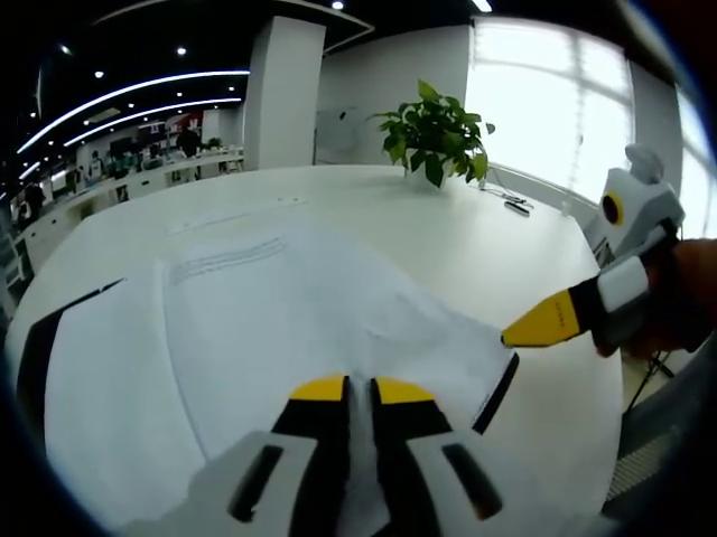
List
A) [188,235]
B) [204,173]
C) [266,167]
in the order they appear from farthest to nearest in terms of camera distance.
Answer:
[204,173], [266,167], [188,235]

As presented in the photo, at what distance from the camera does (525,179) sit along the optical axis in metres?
1.65

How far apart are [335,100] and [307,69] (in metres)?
0.97

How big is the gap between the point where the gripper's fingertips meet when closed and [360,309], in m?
0.07

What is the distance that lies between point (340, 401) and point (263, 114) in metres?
2.84

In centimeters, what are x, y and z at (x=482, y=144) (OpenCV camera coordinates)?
(39.7, -40.4, 62.3)

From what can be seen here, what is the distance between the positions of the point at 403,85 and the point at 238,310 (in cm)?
306.5

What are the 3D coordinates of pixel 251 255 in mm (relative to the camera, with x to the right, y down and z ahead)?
(-115, -13, 228)

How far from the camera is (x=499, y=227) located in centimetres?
45.6

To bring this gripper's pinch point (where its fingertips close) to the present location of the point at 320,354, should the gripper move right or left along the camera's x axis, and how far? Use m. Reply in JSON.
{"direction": "left", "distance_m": 0.027}

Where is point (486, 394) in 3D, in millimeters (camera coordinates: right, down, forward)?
(78, 79, 116)

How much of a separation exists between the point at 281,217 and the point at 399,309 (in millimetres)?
271

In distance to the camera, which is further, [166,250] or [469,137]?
[469,137]

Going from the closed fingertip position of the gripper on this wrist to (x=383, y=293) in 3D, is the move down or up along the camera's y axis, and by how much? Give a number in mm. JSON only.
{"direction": "up", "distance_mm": 37}

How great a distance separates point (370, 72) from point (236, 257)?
347.7cm

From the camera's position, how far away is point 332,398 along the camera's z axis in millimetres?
86

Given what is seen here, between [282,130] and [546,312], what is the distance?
2.93m

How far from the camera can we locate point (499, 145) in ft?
5.77

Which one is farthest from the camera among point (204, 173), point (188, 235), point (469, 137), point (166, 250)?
point (204, 173)

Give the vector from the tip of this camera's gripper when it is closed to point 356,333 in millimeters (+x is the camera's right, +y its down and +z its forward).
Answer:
(-6, -16, 32)

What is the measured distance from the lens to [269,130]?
7.205 feet

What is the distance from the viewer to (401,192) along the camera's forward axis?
0.62 meters

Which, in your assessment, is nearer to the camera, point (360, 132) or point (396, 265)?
point (396, 265)

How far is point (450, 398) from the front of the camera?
10.9 cm

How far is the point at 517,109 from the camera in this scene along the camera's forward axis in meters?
1.46

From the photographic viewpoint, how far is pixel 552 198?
151.2 cm

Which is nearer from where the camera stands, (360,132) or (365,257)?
(365,257)
